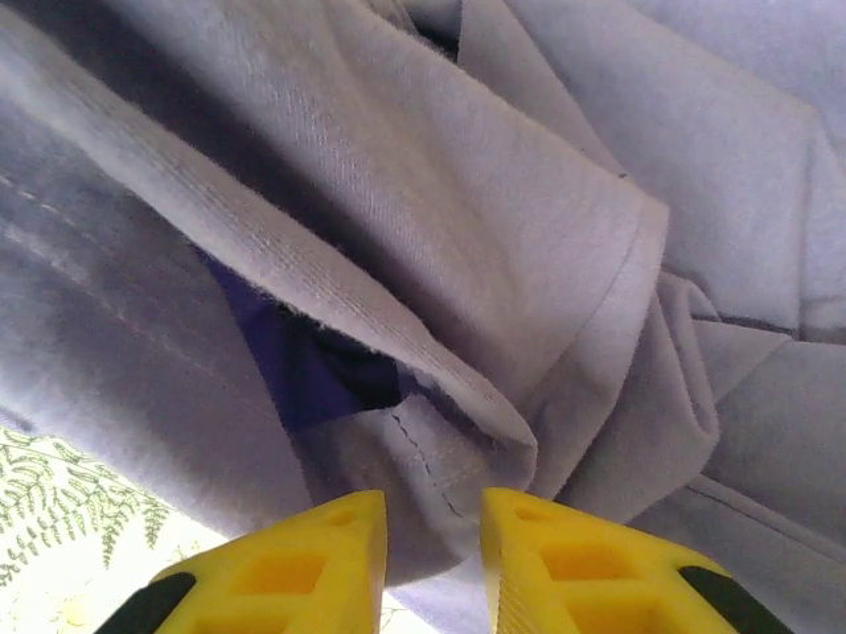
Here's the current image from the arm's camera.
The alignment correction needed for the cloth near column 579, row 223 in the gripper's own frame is 33 millimeters to the right and 42 millimeters up.
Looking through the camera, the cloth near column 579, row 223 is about 116 millimeters away.
